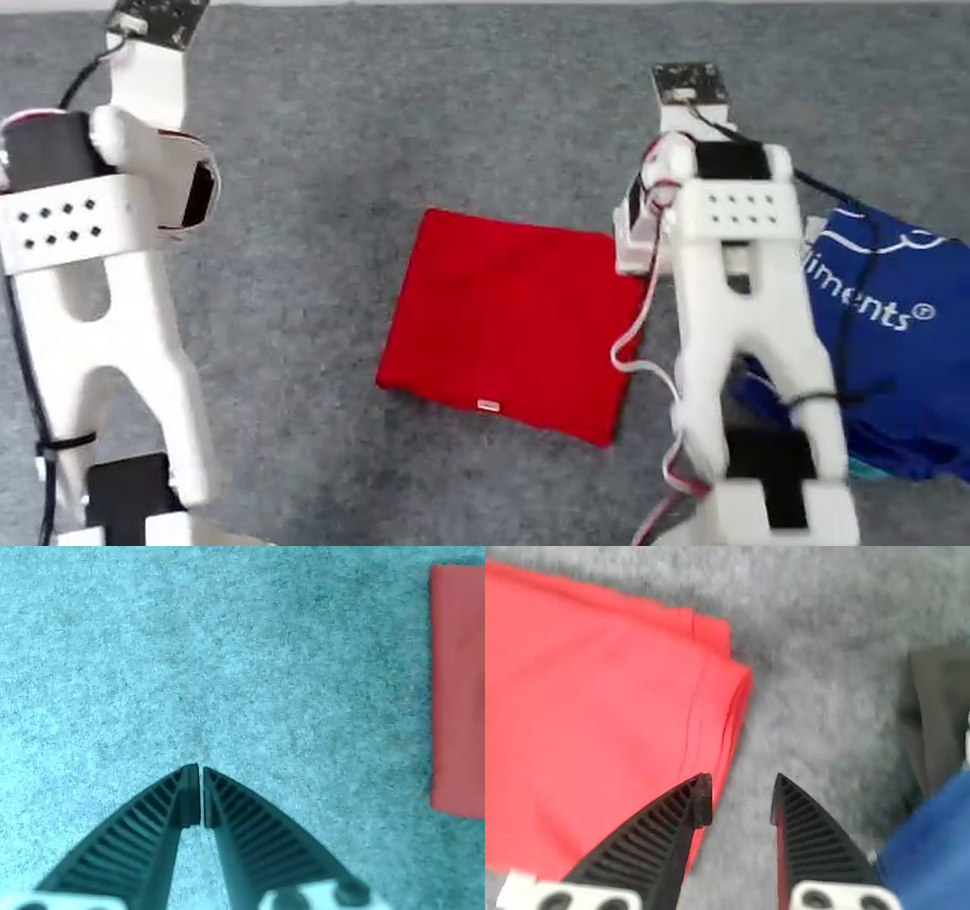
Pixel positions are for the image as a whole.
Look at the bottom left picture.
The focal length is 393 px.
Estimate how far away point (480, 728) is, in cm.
24.3
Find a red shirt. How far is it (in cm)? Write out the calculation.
Pixel: (468, 681)
Edge pixels: (465, 565), (465, 816)
Apparent size = 816 - 565 = 251 px
True size ~ 15.7 cm
Distance = focal length * true size / apparent size = 393 * 15.7 / 251 = 24.6 cm
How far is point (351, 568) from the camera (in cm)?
25.7
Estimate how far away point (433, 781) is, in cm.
25.2
